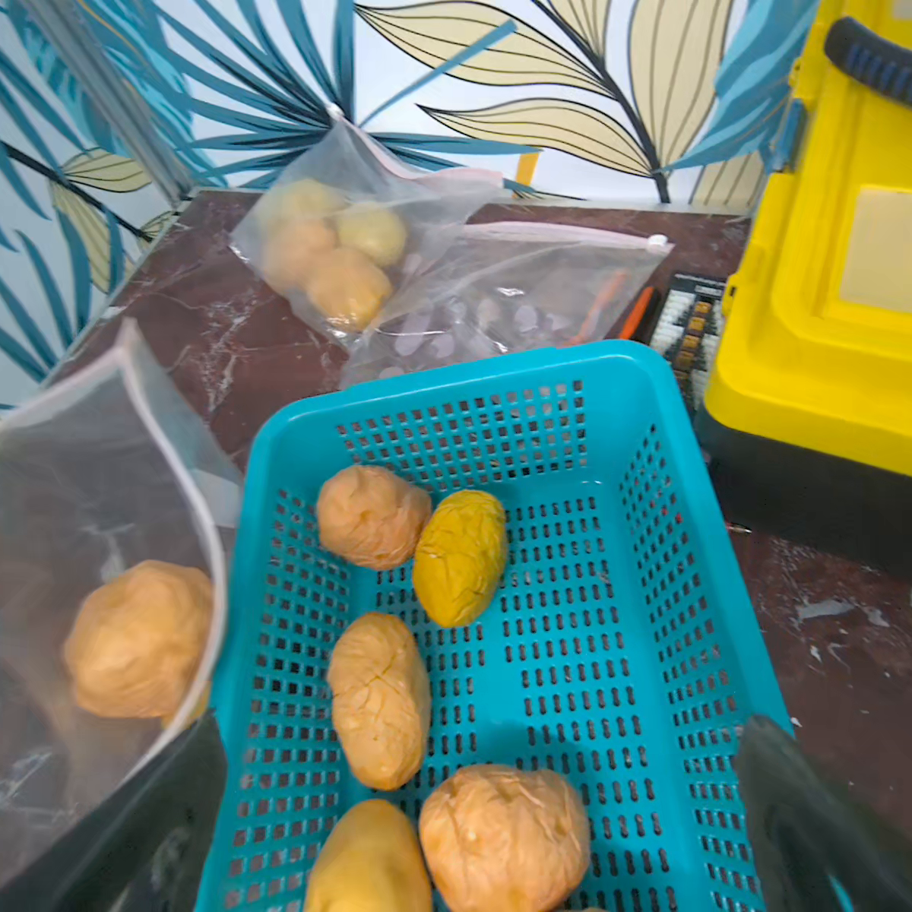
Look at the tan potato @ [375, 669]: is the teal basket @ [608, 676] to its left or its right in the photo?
Right
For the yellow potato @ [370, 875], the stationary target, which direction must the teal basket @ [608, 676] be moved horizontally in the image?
Left
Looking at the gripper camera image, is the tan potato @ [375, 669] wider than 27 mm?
Yep
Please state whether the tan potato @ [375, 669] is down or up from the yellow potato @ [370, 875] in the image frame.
Up
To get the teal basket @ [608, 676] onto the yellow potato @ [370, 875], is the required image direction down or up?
Down
